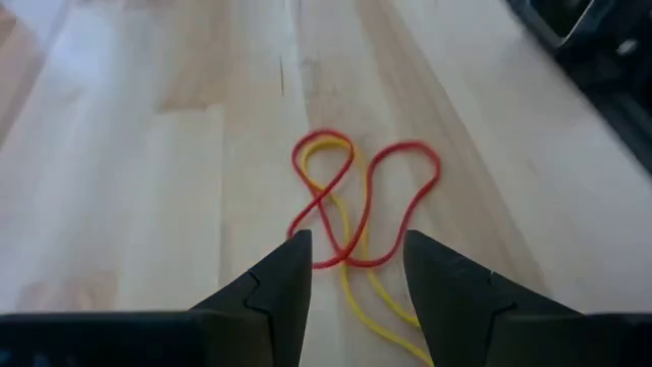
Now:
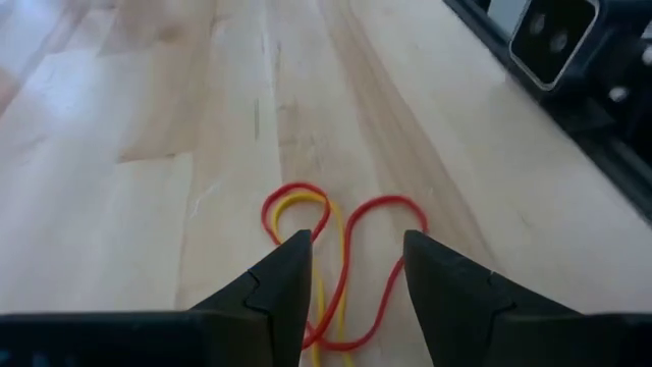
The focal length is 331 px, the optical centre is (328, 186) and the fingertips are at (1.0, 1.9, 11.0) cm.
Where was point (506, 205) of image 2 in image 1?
[514, 152]
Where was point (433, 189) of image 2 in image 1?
[448, 136]
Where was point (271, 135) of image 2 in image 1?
[296, 88]
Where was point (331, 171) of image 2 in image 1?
[354, 119]
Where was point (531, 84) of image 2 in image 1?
[544, 39]
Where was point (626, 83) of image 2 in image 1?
[635, 36]
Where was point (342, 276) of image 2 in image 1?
[365, 208]
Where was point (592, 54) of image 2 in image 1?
[604, 9]
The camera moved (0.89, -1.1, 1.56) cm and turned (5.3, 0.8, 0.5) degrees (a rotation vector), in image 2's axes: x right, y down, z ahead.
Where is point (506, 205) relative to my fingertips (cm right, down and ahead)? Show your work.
Match in image 1: (514, 152)
Lens distortion: small
Without the rotation = (514, 152) rotated by (-5.3, -0.8, -0.5) degrees = (507, 181)
Shift in y = 181 - 205 = -24 px
Pixels from centre = 181 - 186 = -5 px
Depth = (focal length × move down - pixels from centre × move ahead) / shift = (331 × (-1.1) - (-5) × 1.56) / (-24) = (-364.1 - (-7.8)) / (-24) = -356.3 / (-24) = 14.8 cm
Right of the camera = (x - centre x) × depth / focal length = (506 - 328) × 14.8 / 331 = 8.0 cm
Down from the camera = (y - centre y) × depth / focal length = (205 - 186) × 14.8 / 331 = 0.8 cm
Offset = (right, down, depth) - fingertips = (8.0, 0.8, 14.8) - (1.0, 1.9, 11.0) = (7.0, -1.1, 3.8) cm
Between the fingers? no
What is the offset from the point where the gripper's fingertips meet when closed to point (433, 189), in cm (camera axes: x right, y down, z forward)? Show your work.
Match in image 1: (448, 136)
Lens distortion: small
Without the rotation = (448, 136) rotated by (-5.3, -0.8, -0.5) degrees = (441, 166)
Shift in y = 166 - 189 = -23 px
Pixels from centre = 166 - 186 = -20 px
Depth = (focal length × move down - pixels from centre × move ahead) / shift = (331 × (-1.1) - (-20) × 1.56) / (-23) = (-364.1 - (-31.2)) / (-23) = -332.9 / (-23) = 14.5 cm
Right of the camera = (x - centre x) × depth / focal length = (433 - 328) × 14.5 / 331 = 4.6 cm
Down from the camera = (y - centre y) × depth / focal length = (189 - 186) × 14.5 / 331 = 0.1 cm
Offset = (right, down, depth) - fingertips = (4.6, 0.1, 14.5) - (1.0, 1.9, 11.0) = (3.6, -1.8, 3.5) cm
Between the fingers? no
